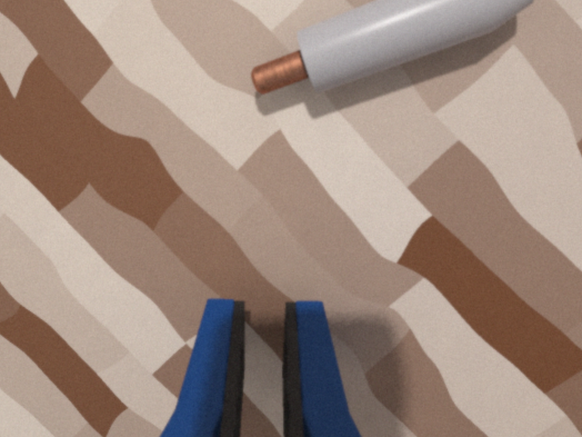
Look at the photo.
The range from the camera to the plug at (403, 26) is 3.2 in.
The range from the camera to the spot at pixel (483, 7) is 3.2 in.
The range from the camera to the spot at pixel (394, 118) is 3.9 in.
